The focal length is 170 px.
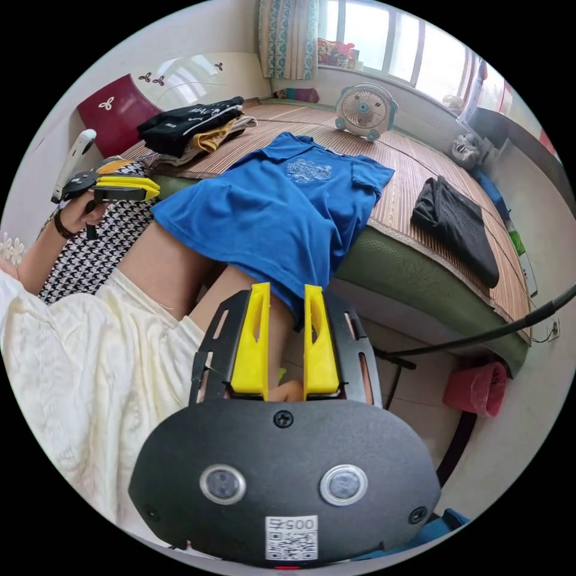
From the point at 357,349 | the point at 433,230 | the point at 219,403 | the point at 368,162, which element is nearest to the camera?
the point at 219,403

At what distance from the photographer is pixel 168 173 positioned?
42.6cm

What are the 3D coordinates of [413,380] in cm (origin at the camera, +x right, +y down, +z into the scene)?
(60.6, 43.8, 62.3)

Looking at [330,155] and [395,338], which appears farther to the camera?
[395,338]

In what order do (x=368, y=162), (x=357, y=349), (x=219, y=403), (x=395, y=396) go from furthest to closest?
1. (x=395, y=396)
2. (x=368, y=162)
3. (x=357, y=349)
4. (x=219, y=403)

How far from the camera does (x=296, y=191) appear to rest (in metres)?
0.345

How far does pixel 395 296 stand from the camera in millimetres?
374

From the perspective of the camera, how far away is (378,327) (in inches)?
28.63

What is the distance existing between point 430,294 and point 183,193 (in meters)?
0.590

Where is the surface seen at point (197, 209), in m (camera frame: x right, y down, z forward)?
(-0.172, -0.150, 0.262)

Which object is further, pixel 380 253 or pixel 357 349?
pixel 380 253

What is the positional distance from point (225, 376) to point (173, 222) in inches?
12.03

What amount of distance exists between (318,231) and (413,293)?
27.8 centimetres

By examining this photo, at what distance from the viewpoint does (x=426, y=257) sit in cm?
29.9

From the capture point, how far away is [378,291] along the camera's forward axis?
1.295 feet

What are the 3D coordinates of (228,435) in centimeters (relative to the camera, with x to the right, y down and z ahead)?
(-1.9, 4.5, 3.9)

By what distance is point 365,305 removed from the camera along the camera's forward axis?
634mm

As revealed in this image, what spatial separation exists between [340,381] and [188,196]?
0.368 meters

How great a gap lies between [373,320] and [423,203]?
0.546m

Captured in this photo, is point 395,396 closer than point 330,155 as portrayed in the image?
No

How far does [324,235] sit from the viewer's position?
0.279 m

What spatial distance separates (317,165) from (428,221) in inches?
13.68

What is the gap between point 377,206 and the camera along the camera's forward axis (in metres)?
0.353
